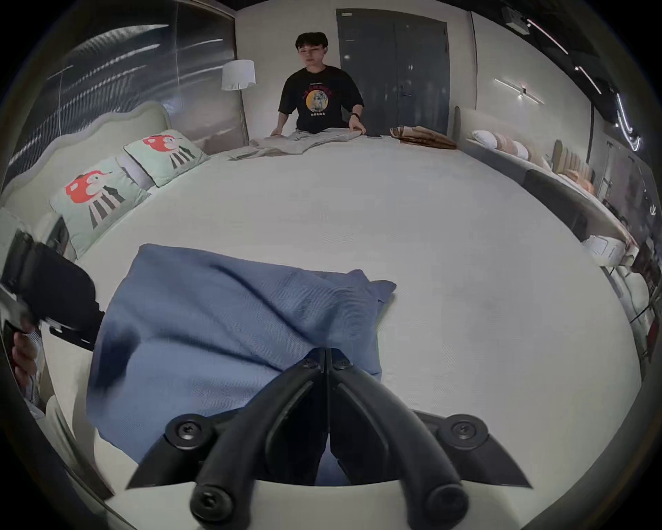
distance between the surface at 381,128 and the surface at 304,110	1.557 metres.
the surface at 352,174 z-depth	0.378 metres.
farther from lens, the surface at 381,128 or the surface at 443,182	The surface at 381,128.
further back: the surface at 202,198 or the surface at 340,189	The surface at 202,198.
